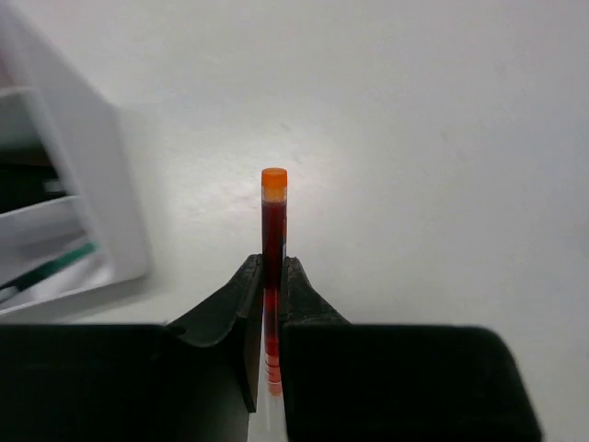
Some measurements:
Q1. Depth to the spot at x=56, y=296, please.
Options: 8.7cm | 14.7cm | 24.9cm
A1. 24.9cm

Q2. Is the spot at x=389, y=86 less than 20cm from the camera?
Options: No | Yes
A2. No

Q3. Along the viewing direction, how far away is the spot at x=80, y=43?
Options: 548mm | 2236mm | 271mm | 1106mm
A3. 271mm

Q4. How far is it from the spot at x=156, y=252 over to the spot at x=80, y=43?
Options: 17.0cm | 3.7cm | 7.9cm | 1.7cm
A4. 17.0cm

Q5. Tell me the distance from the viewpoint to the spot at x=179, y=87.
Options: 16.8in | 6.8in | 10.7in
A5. 10.7in

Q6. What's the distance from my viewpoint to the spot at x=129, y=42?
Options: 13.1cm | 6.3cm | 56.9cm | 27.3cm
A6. 27.3cm

